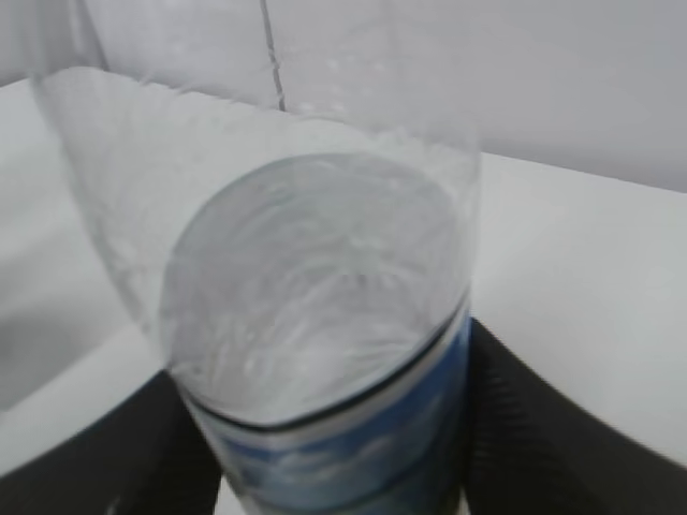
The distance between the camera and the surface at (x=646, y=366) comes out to 0.21 m.
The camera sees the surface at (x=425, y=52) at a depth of 0.38 m.
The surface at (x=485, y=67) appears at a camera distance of 0.36 m.
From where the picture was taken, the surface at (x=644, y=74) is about 0.30 m away.
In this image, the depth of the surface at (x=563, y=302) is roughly 0.24 m.
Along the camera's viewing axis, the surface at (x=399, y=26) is 0.38 m out.
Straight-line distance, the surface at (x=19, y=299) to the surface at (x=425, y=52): 0.30 m.
